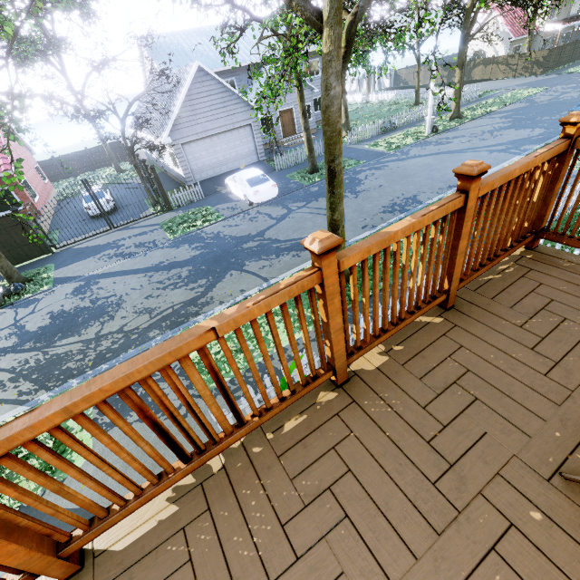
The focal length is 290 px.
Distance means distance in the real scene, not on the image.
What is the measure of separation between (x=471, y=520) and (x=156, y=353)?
5.13ft

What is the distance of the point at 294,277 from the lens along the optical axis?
1.38 meters

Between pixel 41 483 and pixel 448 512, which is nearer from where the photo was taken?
pixel 41 483

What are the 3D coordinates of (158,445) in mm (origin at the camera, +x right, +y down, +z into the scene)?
(-2728, 3216, 6000)

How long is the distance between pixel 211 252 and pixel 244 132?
458 inches

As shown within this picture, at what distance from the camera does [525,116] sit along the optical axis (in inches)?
802

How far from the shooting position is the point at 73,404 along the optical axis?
1036mm

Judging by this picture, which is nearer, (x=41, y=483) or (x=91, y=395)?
(x=91, y=395)

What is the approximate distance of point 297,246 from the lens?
463 inches

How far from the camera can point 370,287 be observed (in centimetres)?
874

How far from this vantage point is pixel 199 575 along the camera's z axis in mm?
1323

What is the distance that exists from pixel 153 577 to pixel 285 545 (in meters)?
0.63

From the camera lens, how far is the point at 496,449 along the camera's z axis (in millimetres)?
1501

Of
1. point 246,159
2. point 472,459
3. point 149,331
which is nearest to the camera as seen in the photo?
point 472,459

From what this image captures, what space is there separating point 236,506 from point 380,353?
1.29 metres

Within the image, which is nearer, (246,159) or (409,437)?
(409,437)

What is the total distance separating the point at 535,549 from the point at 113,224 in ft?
67.8

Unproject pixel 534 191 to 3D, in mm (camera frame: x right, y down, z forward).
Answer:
(1887, -760, 2240)

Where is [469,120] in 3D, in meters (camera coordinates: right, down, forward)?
(13.72, -12.89, 22.12)

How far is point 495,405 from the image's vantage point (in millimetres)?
1674

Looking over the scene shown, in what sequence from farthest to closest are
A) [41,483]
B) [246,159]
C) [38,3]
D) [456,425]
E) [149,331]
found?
1. [246,159]
2. [149,331]
3. [38,3]
4. [456,425]
5. [41,483]

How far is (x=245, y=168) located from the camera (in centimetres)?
2044

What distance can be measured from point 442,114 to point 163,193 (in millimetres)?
23883
